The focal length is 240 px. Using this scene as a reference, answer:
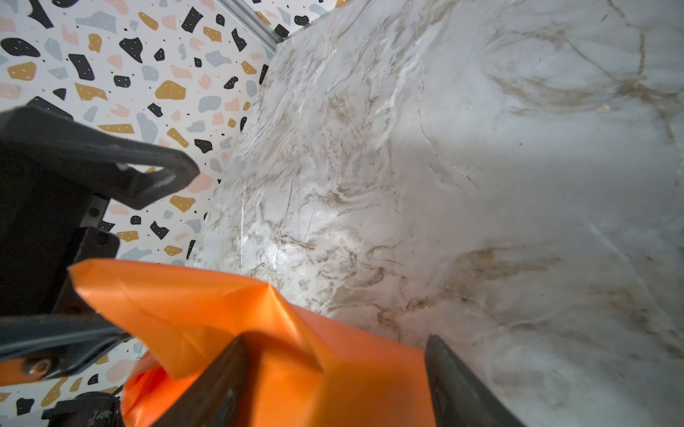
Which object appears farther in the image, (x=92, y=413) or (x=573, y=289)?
(x=92, y=413)

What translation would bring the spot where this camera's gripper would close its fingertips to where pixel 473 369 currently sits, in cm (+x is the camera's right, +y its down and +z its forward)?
(8.3, 4.0, 5.2)

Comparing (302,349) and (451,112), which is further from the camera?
(451,112)

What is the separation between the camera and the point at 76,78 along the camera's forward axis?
47.2 centimetres

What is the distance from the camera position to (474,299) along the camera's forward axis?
0.158 metres

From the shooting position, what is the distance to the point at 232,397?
0.081 metres

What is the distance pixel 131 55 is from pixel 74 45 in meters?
0.084

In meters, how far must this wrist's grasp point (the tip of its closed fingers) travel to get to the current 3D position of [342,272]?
0.147

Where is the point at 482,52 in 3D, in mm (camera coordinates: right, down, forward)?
(128, -130, 209)

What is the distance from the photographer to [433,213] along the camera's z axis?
19.5 cm

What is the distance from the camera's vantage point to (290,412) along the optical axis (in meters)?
0.074

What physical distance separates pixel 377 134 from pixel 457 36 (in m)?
0.112

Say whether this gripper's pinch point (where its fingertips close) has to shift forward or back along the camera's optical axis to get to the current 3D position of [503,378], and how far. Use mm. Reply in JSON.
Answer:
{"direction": "forward", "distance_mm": 41}

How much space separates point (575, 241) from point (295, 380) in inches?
6.34

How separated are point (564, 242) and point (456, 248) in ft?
0.190

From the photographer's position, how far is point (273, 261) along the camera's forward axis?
0.334m

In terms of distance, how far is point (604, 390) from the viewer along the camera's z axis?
0.367 ft

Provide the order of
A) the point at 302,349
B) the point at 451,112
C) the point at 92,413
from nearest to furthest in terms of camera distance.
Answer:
the point at 302,349, the point at 451,112, the point at 92,413

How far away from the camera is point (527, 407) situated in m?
0.127

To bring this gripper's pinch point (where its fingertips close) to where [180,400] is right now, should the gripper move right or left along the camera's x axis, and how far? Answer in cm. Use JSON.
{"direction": "left", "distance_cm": 4.3}

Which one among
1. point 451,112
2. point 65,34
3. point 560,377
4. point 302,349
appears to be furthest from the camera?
point 65,34

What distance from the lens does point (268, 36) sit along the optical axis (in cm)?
63.8

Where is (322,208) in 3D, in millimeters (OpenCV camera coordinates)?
(-17, -4, 293)

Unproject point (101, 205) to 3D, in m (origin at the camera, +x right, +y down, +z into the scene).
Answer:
(-0.153, -0.004, 0.156)

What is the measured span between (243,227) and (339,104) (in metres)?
0.257

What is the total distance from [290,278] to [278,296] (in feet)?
0.728

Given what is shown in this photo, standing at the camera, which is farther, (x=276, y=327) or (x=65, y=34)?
(x=65, y=34)
